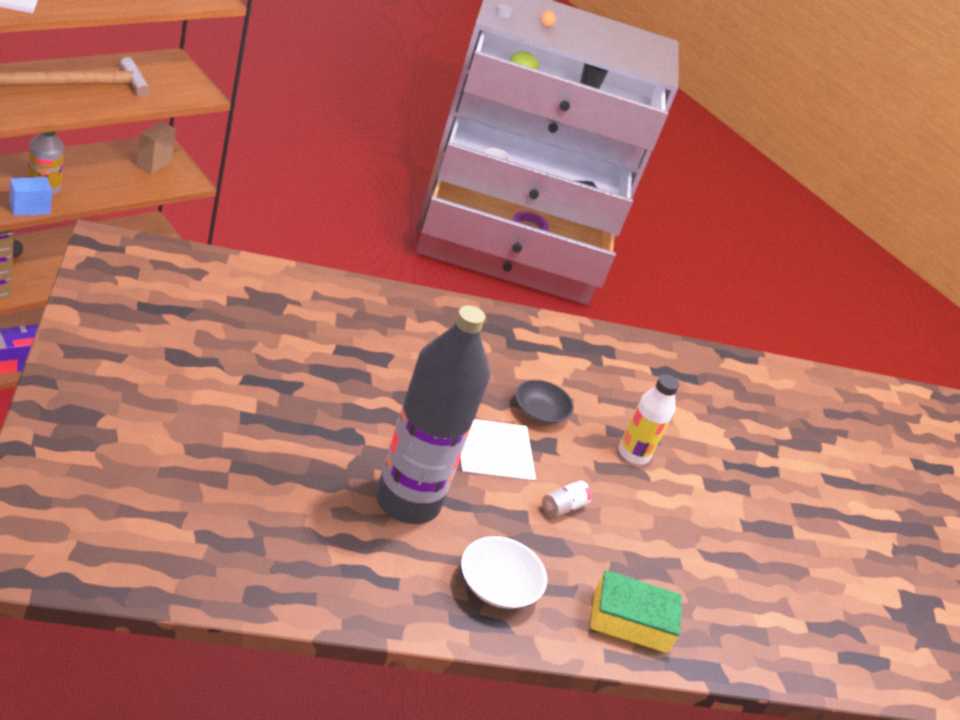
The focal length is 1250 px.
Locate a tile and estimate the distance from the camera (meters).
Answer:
(498, 451), 1.720 meters

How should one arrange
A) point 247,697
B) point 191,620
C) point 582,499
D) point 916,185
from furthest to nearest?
point 916,185, point 247,697, point 582,499, point 191,620

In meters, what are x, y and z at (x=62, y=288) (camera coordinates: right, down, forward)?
(-0.579, -0.099, 1.736)

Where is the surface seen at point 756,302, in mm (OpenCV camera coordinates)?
(849, -177, 3847)

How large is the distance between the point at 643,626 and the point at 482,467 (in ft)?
1.036

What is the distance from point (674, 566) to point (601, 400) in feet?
1.035

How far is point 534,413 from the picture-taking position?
5.912 feet

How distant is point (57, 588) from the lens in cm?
136.8

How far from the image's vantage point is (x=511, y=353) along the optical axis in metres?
1.900

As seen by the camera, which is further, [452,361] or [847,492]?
[847,492]

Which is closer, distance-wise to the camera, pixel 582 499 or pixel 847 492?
pixel 582 499

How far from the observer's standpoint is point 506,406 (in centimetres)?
180.3

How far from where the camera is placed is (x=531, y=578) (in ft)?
5.076

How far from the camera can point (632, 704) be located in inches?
100.71

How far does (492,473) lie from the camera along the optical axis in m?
1.684

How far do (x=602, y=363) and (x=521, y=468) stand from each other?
0.306 m

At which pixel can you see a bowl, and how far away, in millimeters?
[503,572], 1556 millimeters

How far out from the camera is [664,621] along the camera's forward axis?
4.980 feet

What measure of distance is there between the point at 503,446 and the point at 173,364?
461 millimetres
